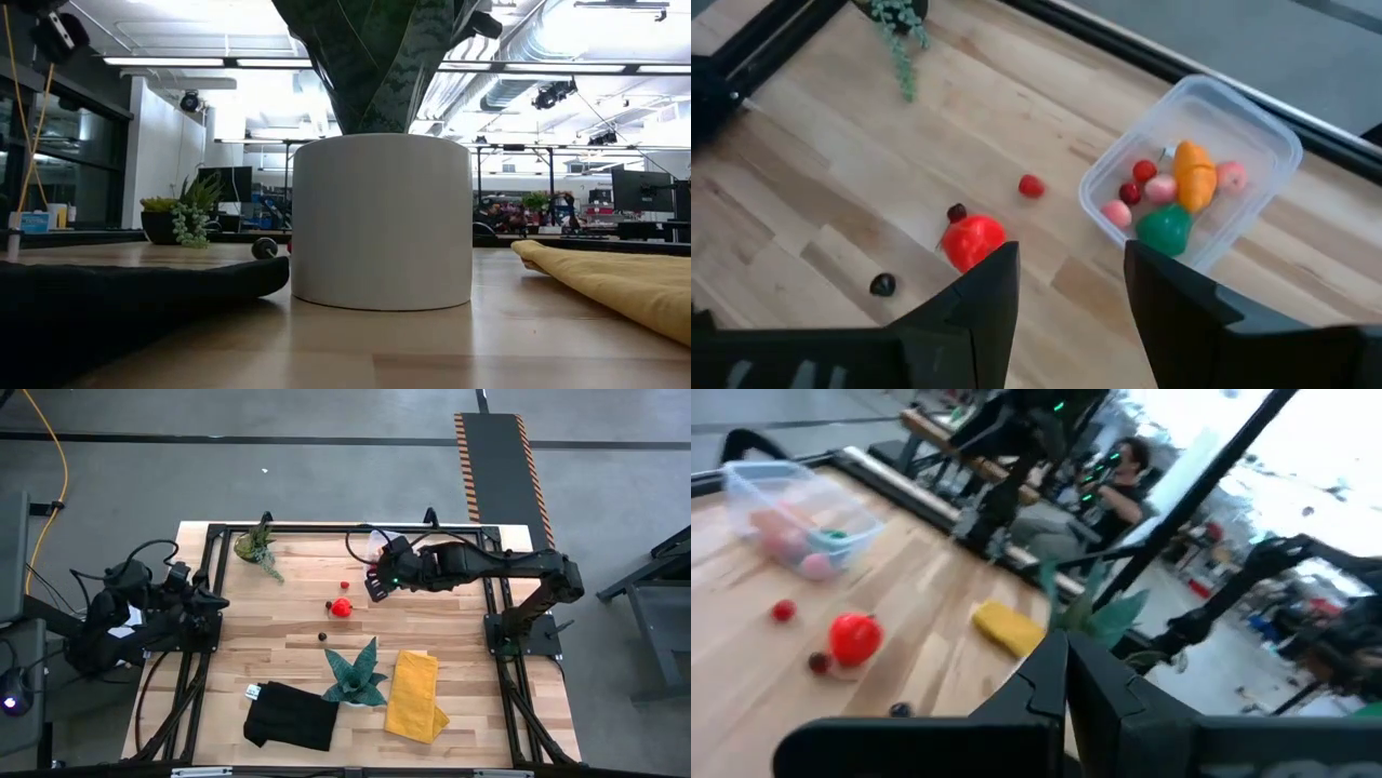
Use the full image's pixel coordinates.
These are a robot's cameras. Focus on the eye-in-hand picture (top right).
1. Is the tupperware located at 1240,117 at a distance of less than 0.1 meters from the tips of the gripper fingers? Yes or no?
No.
